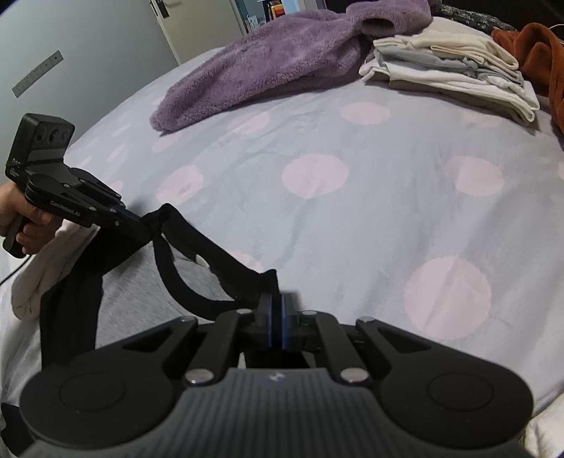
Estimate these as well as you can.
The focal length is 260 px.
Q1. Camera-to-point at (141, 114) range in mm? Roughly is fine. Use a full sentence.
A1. In this image, the depth of the point at (141, 114) is roughly 668 mm.

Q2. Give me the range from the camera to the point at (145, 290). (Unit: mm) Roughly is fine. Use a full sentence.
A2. The z-distance from the camera to the point at (145, 290) is 241 mm.

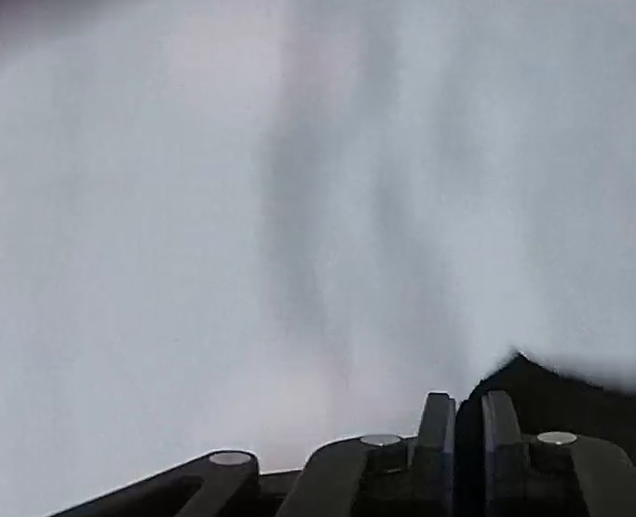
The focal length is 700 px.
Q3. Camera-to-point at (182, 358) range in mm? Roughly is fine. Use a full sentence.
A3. In this image, the depth of the point at (182, 358) is roughly 178 mm.

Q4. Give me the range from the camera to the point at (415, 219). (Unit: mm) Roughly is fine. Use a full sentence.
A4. The z-distance from the camera to the point at (415, 219) is 207 mm.

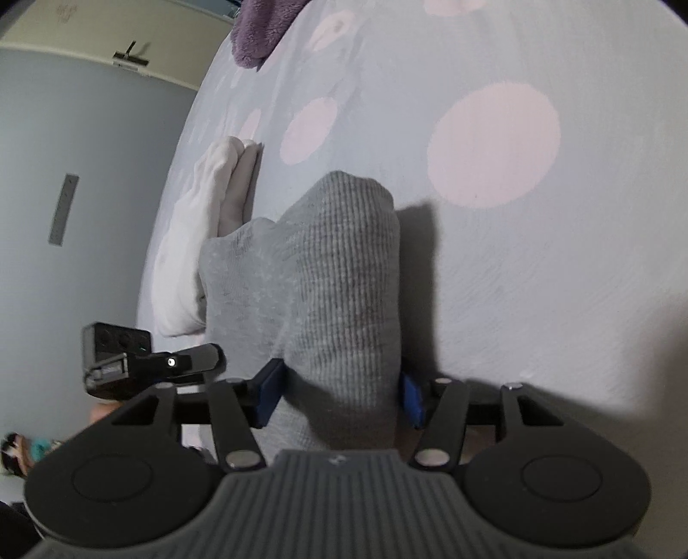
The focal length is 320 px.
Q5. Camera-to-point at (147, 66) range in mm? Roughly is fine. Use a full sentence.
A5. In this image, the depth of the point at (147, 66) is roughly 1297 mm.

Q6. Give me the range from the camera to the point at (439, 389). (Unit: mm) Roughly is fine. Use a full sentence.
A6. The z-distance from the camera to the point at (439, 389) is 95 mm.

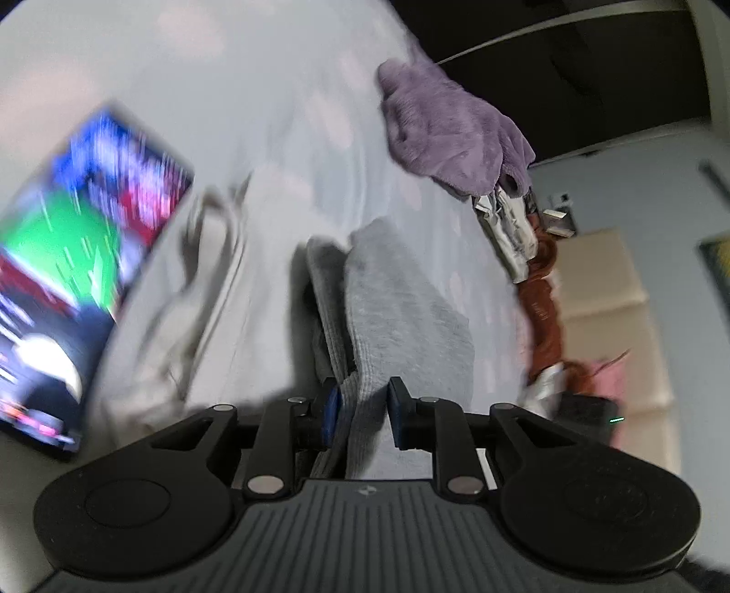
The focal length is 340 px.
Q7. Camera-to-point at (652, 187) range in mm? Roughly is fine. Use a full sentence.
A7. In this image, the depth of the point at (652, 187) is roughly 1327 mm.

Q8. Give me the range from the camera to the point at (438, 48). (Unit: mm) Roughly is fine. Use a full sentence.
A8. The z-distance from the camera to the point at (438, 48) is 1465 mm.

